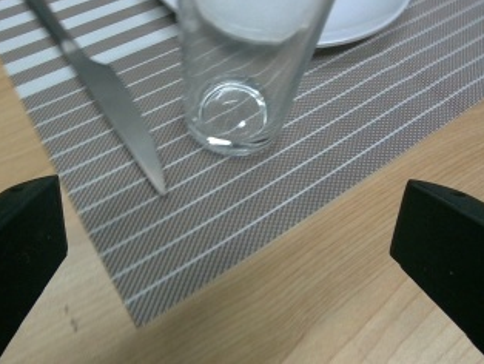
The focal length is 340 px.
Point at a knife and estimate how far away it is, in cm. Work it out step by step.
Location: (102, 87)
Opposite edges: (89, 96), (117, 77)
Size in pixels = √((117 − 89)² + (96 − 77)²) = 34 px
True size ≈ 2.2 cm
Distance = focal length × true size ÷ size in pixels = 340 × 2.2 ÷ 34 = 22.0 cm
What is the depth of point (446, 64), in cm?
22.4
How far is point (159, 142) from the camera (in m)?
0.192
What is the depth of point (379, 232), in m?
0.168
